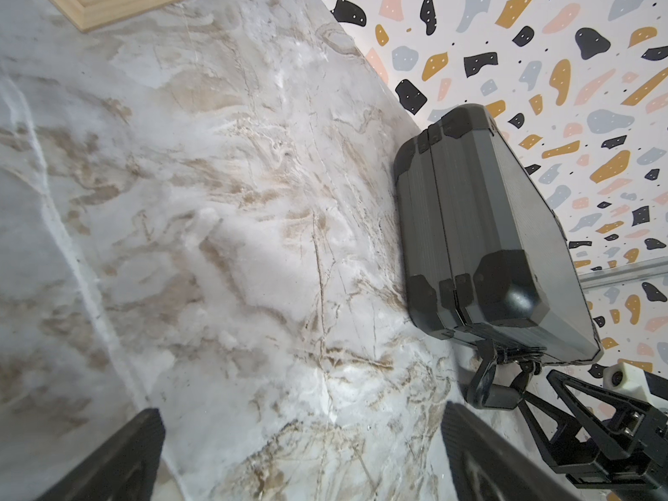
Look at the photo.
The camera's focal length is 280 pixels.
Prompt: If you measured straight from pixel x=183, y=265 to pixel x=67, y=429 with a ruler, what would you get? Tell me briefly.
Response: About 3.0 inches.

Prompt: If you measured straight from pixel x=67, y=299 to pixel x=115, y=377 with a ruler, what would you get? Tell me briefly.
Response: About 1.4 inches.

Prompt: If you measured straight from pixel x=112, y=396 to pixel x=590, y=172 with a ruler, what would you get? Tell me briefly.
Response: About 29.2 inches.

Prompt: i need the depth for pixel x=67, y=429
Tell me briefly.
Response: Pixel x=67, y=429 sits about 3.7 inches away.

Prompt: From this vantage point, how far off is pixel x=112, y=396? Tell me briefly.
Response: Depth: 4.1 inches.

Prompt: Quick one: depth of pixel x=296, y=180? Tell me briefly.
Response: It's 8.9 inches away.

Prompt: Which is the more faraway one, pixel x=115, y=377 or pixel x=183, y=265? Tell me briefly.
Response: Farther: pixel x=183, y=265

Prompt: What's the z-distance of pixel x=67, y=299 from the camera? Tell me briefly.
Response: Looks like 4.1 inches.

